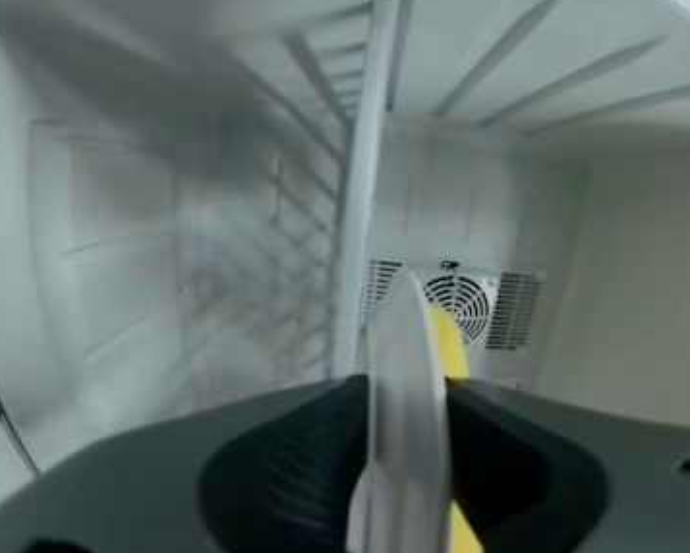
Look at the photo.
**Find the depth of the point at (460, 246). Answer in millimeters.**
259mm

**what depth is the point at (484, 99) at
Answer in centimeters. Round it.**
14cm

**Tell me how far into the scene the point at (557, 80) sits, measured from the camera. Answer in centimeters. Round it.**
9cm

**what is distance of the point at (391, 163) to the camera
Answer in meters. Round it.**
0.24m

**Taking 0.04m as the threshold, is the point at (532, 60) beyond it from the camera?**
yes

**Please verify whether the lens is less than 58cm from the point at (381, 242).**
yes

